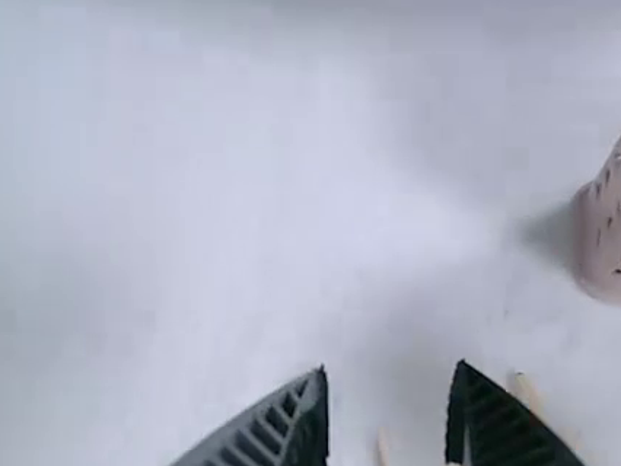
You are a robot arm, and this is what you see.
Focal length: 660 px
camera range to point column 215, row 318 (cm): 35.8
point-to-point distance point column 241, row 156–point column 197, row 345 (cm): 11.7
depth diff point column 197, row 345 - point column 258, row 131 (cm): -5.4
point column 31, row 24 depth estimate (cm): 46.0
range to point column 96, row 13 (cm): 45.9
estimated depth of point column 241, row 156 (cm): 40.0
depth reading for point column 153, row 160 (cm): 40.5
